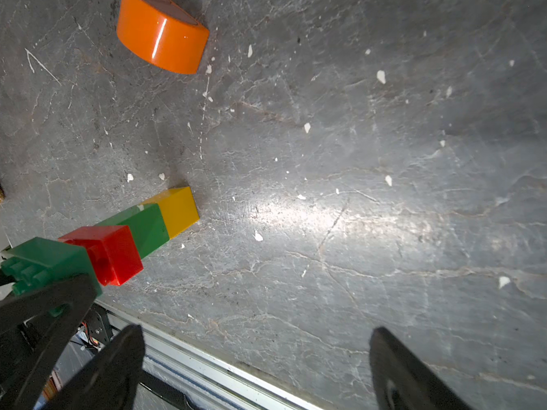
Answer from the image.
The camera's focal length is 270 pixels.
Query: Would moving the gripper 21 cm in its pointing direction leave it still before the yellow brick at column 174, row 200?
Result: No
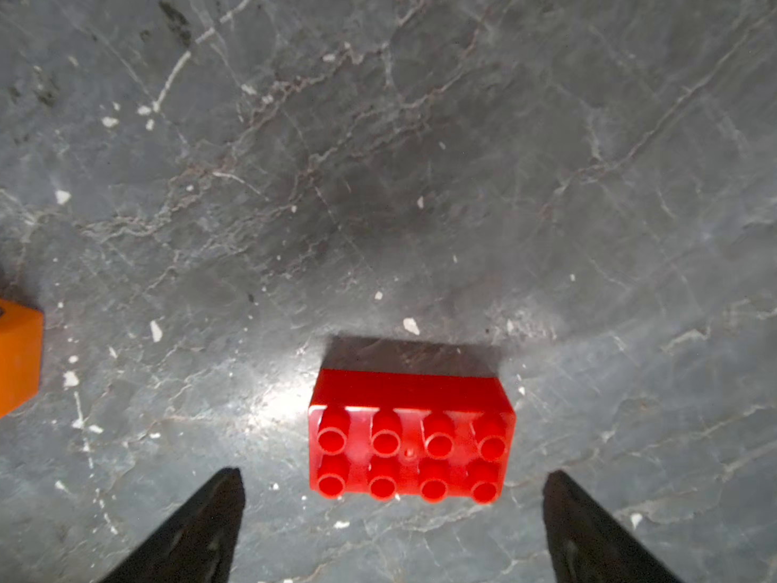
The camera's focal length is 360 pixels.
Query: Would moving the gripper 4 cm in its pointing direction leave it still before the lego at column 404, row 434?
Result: No
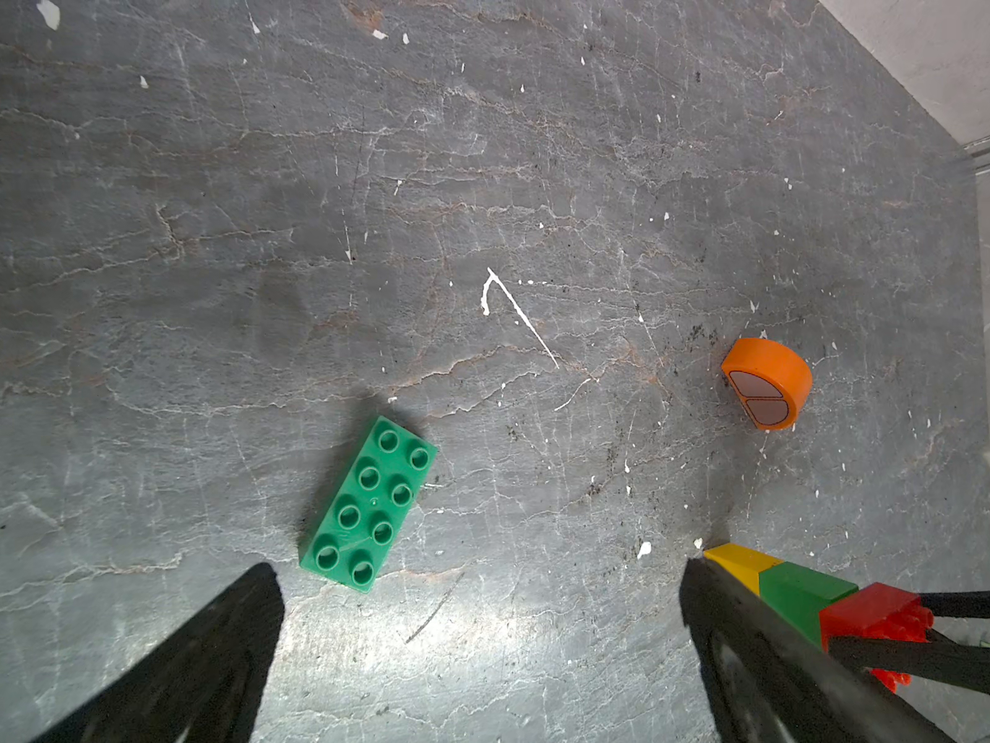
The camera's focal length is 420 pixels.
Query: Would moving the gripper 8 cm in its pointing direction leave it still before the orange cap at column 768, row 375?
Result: Yes
